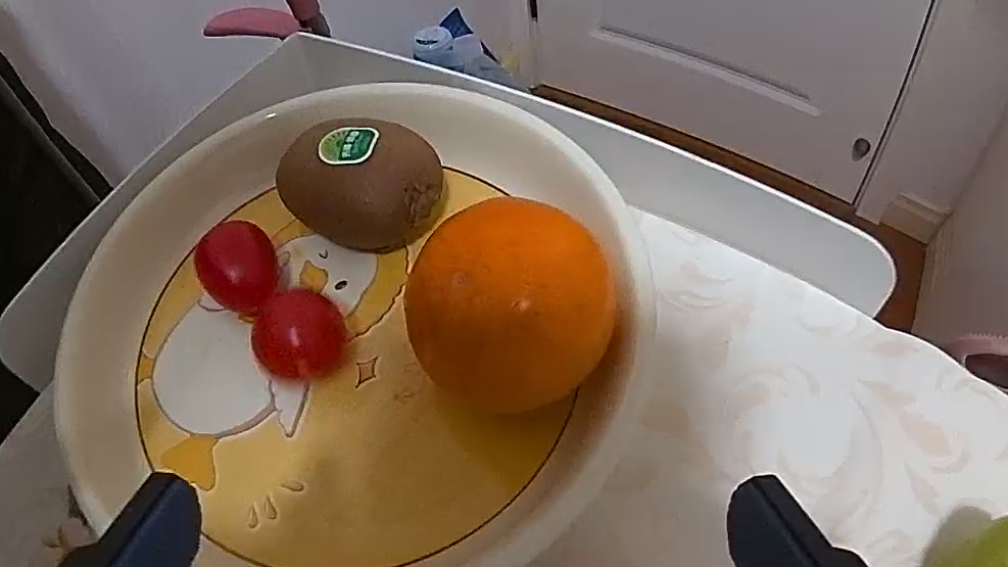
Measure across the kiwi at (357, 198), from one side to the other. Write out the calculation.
Physical span ≈ 4.6 cm
Edges: (351, 249), (369, 118)
Span in the image = sqrt((369 - 351)^2 + (249 - 118)^2) = 132 px
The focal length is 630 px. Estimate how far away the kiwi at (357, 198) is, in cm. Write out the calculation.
Distance from the camera = focal length * physical span / span in the image = 630 * 4.6 / 132 = 22.0 cm
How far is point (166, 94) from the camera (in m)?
0.680
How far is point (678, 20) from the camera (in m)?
1.027
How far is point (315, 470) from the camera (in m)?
0.184
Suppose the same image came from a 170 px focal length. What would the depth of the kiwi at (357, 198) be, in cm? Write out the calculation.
Distance from the camera = focal length * physical span / span in the image = 170 * 4.6 / 132 = 5.9 cm
